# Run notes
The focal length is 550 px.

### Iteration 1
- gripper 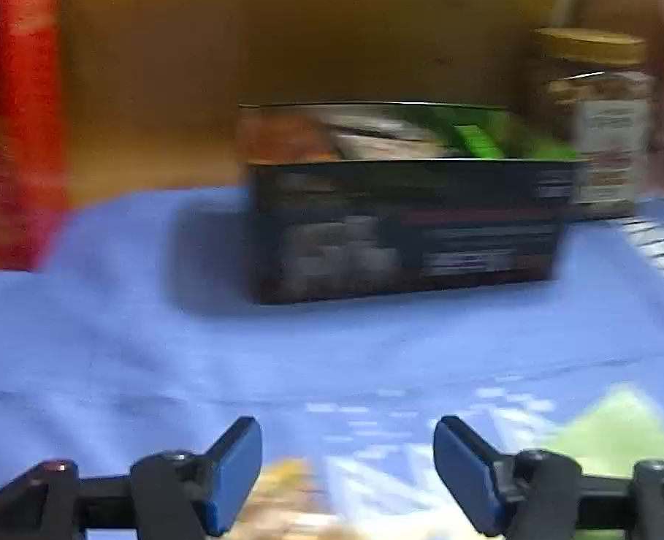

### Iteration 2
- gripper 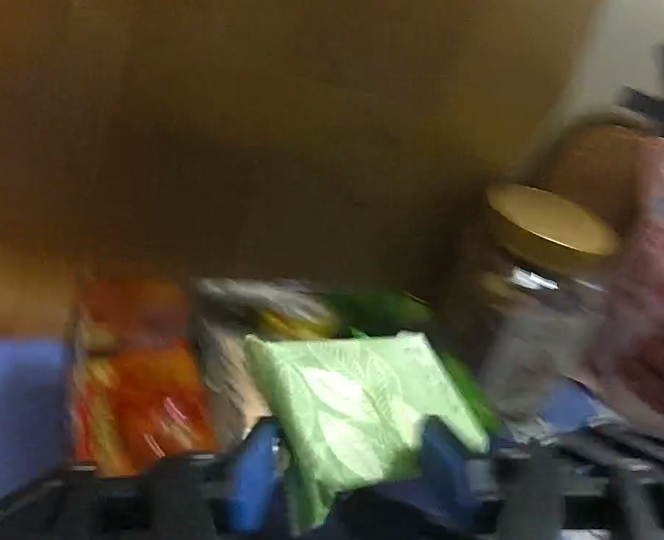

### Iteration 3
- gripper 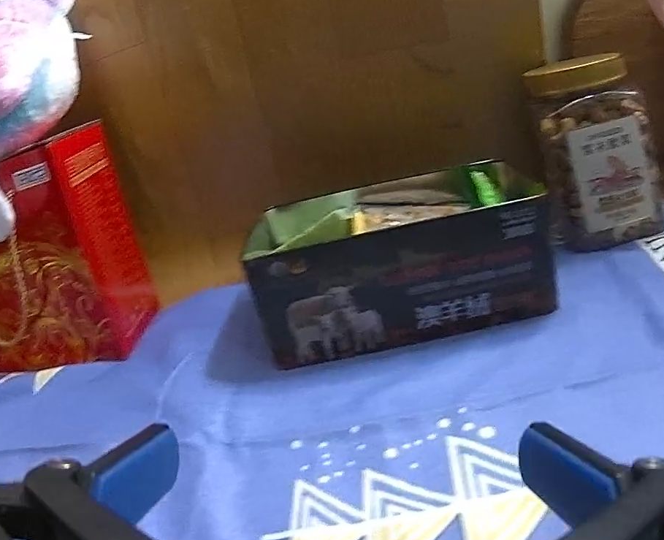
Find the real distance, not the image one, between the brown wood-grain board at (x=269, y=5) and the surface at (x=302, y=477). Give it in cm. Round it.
39 centimeters.
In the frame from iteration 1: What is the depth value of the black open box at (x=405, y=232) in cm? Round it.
31 centimeters.
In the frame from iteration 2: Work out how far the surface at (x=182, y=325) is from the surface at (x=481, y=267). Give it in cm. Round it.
20 centimeters.
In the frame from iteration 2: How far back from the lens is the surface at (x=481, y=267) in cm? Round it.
36 centimeters.
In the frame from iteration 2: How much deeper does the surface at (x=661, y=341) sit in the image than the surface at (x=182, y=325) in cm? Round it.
12 centimeters.
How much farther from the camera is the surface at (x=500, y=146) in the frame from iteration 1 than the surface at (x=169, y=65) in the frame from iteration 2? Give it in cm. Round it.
14 centimeters.
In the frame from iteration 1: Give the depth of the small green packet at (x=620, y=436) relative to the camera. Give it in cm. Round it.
21 centimeters.
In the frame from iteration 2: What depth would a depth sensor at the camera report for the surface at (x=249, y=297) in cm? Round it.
32 centimeters.
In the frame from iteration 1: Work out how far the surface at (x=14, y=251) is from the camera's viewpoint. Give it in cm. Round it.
33 centimeters.
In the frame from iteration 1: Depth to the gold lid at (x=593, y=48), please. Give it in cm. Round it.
37 centimeters.
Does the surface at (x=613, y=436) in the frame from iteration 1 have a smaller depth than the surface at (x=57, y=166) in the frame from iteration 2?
Yes.
